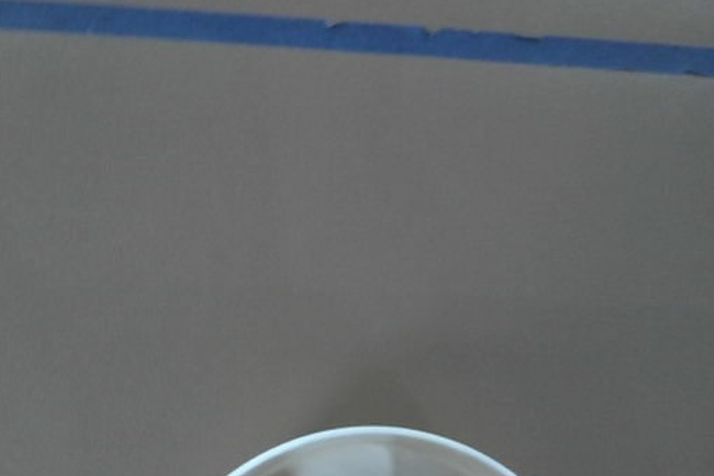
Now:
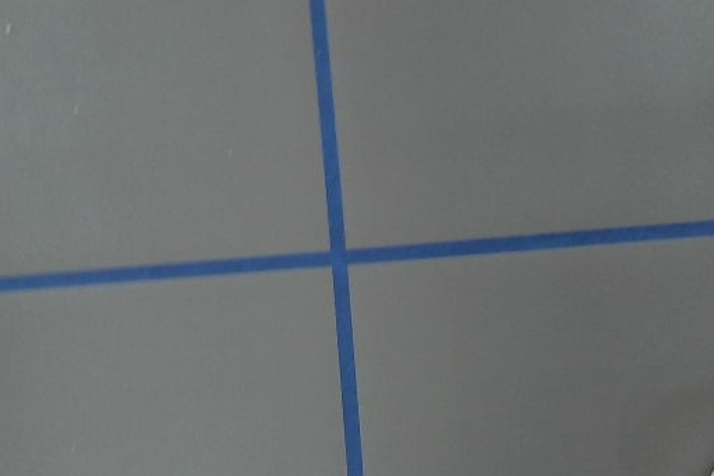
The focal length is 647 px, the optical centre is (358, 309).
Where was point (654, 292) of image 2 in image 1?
[190, 144]
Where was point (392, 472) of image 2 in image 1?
out of view
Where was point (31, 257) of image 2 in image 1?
out of view
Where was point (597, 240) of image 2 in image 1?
[97, 31]
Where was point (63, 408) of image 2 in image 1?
out of view
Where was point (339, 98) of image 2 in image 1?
out of view
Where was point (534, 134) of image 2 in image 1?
out of view
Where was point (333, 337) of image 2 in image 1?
out of view
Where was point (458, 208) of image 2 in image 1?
out of view
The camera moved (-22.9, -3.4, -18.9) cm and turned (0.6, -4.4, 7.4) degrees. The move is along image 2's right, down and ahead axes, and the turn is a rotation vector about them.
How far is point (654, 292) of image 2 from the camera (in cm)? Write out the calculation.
Match in image 1: (190, 144)
Lens distortion: small
With the camera's turn undone = (190, 144) rotated by (-0.6, 4.4, -7.4) degrees = (223, 173)
Disparity in x = 223 - 654 = -431 px
Pixels from centre = 223 - 358 = -135 px
Depth = (focal length * move right - pixels from centre * move ahead) / disparity = (647 * (-22.9) - (-135) * (-18.9)) / (-431) = (-14816.3 - 2551.5) / (-431) = -17367.8 / (-431) = 40.3 cm
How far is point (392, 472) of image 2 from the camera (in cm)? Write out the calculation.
Match in image 1: out of view, so can't triangulate
Estimated depth ~ 40.8 cm
